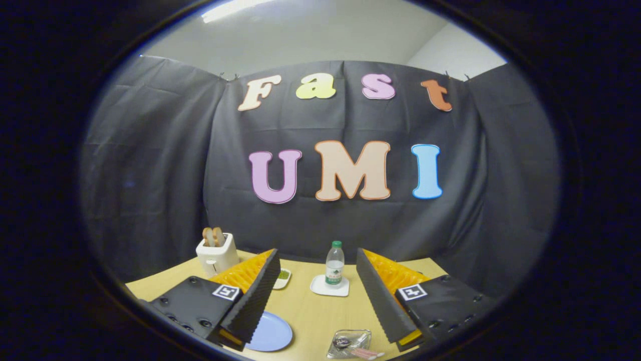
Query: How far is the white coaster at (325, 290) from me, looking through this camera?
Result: 48.1cm
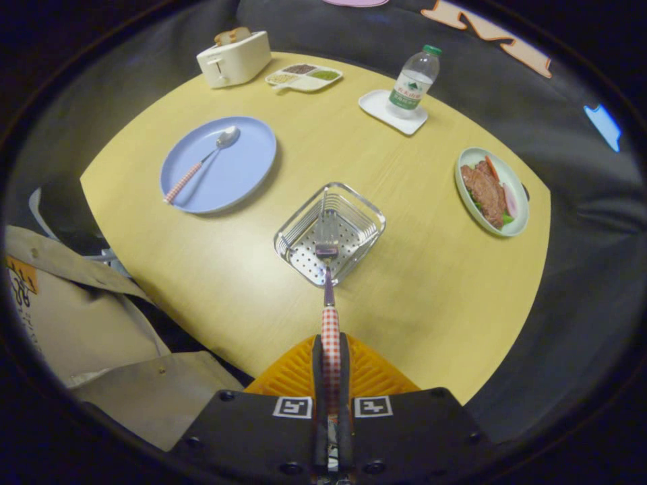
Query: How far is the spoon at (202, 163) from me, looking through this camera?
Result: 32.2cm
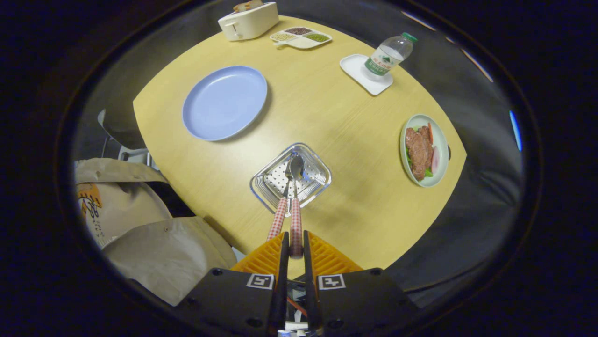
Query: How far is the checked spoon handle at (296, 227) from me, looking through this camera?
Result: 14.6cm
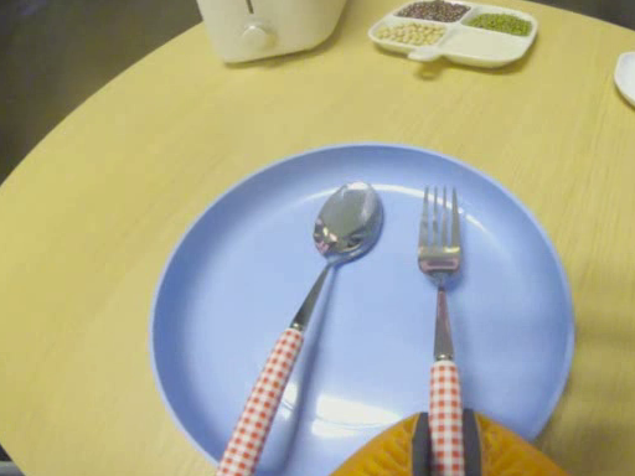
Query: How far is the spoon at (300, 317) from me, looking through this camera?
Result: 19.4cm
